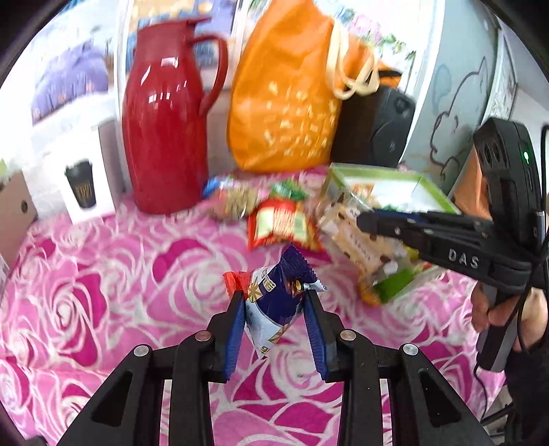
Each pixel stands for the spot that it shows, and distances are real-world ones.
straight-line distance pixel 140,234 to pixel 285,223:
194 millimetres
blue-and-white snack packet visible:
yes
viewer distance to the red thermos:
226 millimetres
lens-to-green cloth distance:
no green cloth visible
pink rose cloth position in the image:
103,292
